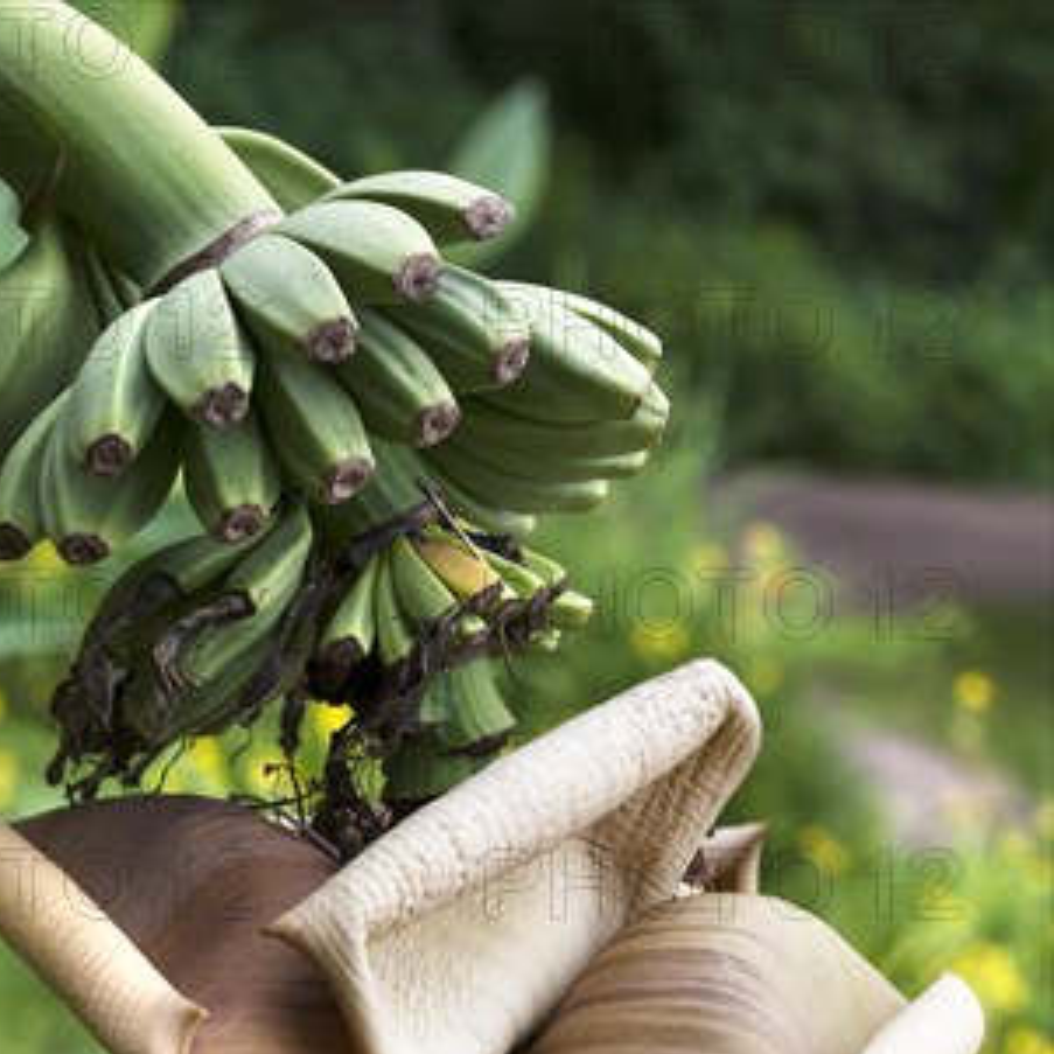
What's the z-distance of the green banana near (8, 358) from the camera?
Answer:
4.4 ft
